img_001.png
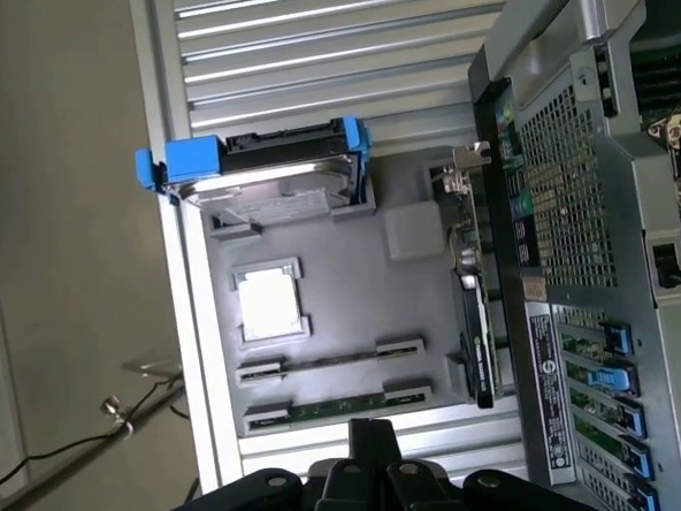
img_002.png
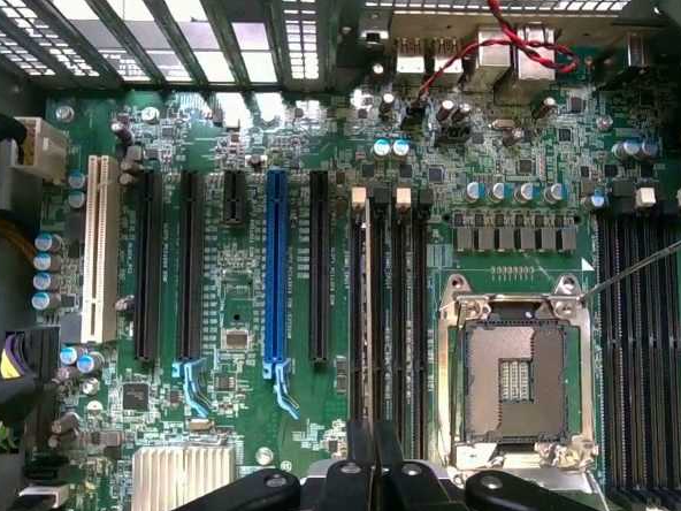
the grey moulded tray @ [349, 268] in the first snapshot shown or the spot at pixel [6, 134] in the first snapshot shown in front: the grey moulded tray @ [349, 268] in the first snapshot shown
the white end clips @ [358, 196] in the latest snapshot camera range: 0.206m
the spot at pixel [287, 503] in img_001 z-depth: 0.097m
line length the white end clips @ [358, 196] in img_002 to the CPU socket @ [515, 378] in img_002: 0.117m
